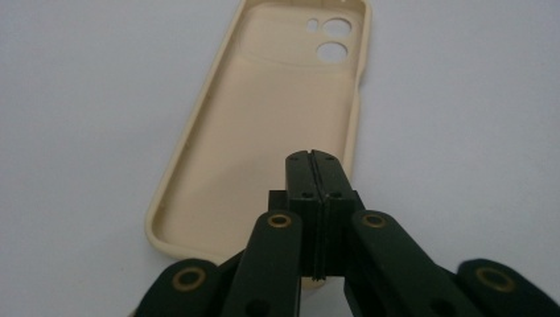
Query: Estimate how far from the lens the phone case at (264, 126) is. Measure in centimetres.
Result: 15 centimetres
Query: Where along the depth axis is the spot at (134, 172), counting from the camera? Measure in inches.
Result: 5 inches
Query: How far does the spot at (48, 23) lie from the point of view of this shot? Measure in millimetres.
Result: 192 millimetres
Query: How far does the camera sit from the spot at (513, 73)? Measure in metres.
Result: 0.16 metres
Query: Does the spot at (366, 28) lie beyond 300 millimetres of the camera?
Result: No
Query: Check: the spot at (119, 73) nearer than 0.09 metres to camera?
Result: No
